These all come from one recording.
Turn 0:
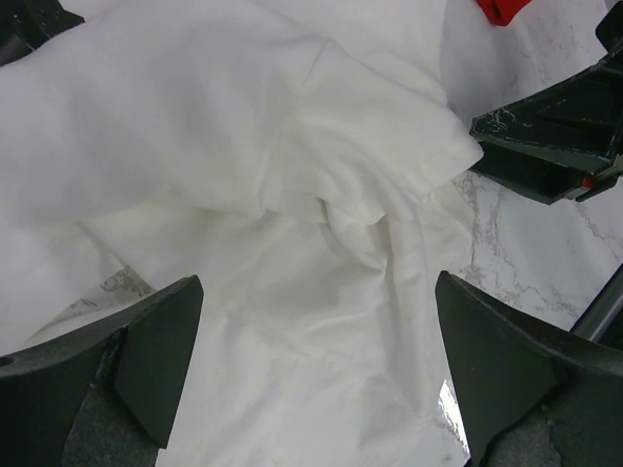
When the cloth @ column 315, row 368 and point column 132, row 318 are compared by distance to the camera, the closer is point column 132, row 318.
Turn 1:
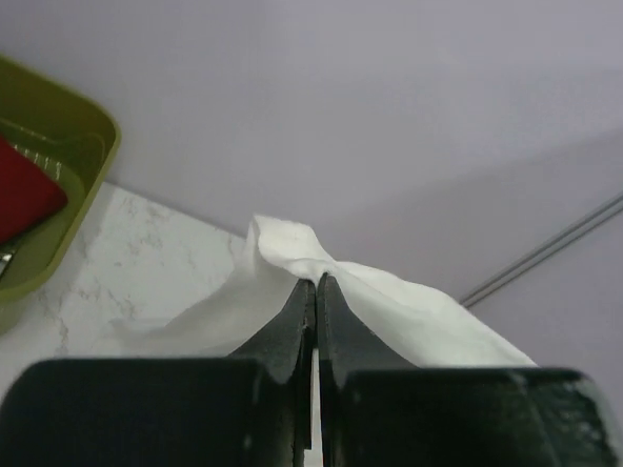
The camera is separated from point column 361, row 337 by 8.9 centimeters.
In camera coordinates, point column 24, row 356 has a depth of 53.8 centimeters.
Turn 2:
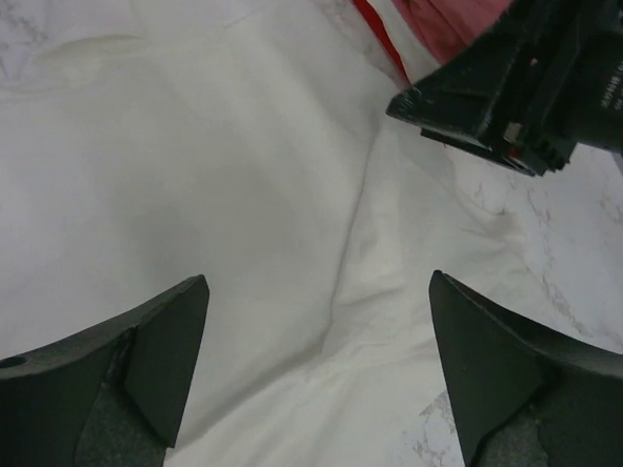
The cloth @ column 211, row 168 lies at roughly 29.8 centimeters from the camera.
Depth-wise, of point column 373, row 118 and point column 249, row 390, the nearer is point column 249, row 390.
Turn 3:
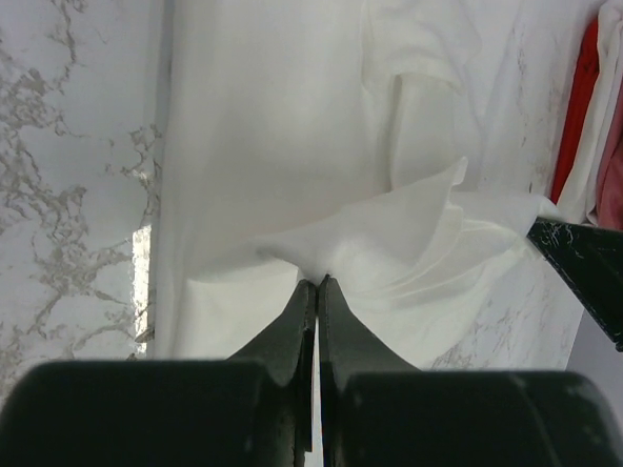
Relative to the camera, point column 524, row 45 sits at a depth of 32.1 centimeters.
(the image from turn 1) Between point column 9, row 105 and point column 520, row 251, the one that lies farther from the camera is point column 520, row 251.
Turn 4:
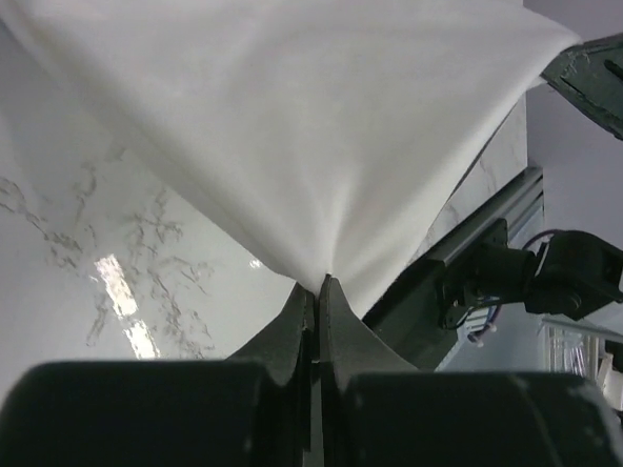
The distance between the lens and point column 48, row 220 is 18.2 centimeters.
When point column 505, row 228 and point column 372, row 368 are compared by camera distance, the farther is point column 505, row 228.
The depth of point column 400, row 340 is 40.4 centimeters.
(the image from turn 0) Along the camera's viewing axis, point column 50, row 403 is 6.7 centimeters out.
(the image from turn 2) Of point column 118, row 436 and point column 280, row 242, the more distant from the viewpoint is point column 280, row 242.
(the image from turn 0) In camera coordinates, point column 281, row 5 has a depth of 26.6 centimeters.
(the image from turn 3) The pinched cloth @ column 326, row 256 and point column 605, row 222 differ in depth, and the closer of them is the pinched cloth @ column 326, row 256.
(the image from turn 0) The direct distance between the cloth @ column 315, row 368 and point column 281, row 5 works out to 23.4 centimeters.
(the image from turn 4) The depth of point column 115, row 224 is 20.3 centimeters.
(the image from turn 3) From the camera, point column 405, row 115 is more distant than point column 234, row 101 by 6.1 centimeters.
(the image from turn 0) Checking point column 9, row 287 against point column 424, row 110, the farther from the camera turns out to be point column 424, row 110.
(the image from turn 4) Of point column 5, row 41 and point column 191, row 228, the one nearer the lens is point column 5, row 41.
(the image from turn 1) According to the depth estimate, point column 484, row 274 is 106.4 centimeters from the camera.
